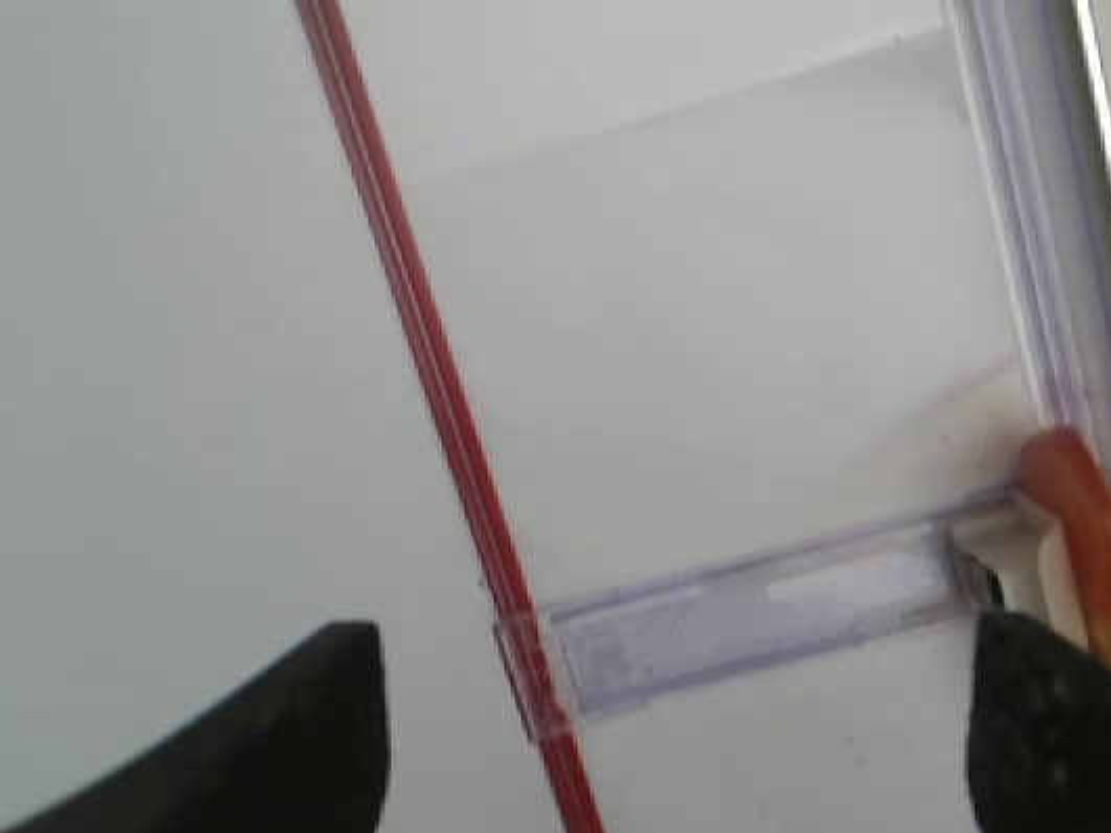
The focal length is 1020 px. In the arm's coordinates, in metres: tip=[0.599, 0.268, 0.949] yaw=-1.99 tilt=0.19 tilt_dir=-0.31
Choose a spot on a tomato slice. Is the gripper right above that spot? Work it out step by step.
Tomato slice: at (1061, 480)
Where the gripper would land: (681, 440)
Error right in the image ≈ 0.089 m
Error up in the image ≈ 0.000 m
Image right, in the arm's axes = (cos(yaw), sin(yaw)) = (cos(-1.99), sin(-1.99)) = (-0.407, -0.913)
Image up, in the arm's axes = (-sin(yaw), cos(yaw)) = (0.913, -0.407)
Move = error right * image right + error up * image up = 0.089 * (-0.407, -0.913) + 0.000 * (0.913, -0.407) = (-0.036, -0.081) m
Goal = tip + move = (0.599, 0.268) + (-0.036, -0.081) = (0.563, 0.187) m
Distance to move = sqrt((-0.036)^2 + (-0.081)^2) = 0.089 m
Lined up (within 0.02 m)? 0.089 >= 0.02, so no
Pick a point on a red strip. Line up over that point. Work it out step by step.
Red strip: at (471, 482)
Where the gripper would land: (681, 440)
Error right in the image ≈ -0.061 m
Error up in the image ≈ -0.012 m
Image right, in the arm's axes = (cos(yaw), sin(yaw)) = (cos(-1.99), sin(-1.99)) = (-0.407, -0.913)
Image up, in the arm's axes = (-sin(yaw), cos(yaw)) = (0.913, -0.407)
Move = error right * image right + error up * image up = -0.061 * (-0.407, -0.913) + (-0.012) * (0.913, -0.407) = (0.014, 0.061) m
Goal = tip + move = (0.599, 0.268) + (0.014, 0.061) = (0.613, 0.329) m
Distance to move = sqrt(0.014^2 + 0.061^2) = 0.063 m
Lined up already (within 0.02 m)? 0.063 >= 0.02, so no
